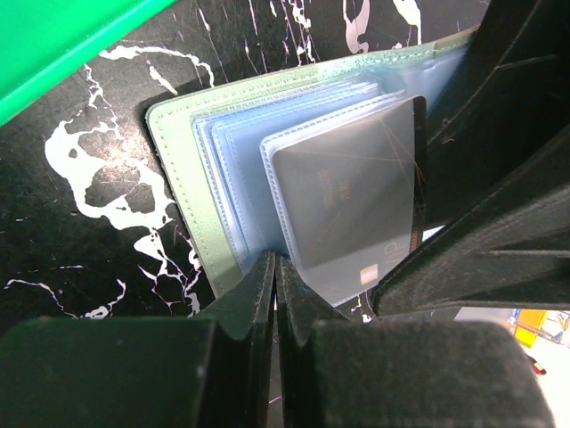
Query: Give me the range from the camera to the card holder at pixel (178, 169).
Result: Around 0.115 meters.
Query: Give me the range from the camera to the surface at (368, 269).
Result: Around 0.155 meters.
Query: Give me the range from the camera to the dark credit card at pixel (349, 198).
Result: Around 0.134 meters.
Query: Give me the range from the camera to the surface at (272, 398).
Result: Around 0.110 meters.
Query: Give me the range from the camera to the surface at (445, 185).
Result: Around 0.135 meters.
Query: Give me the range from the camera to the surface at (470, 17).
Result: Around 0.229 meters.
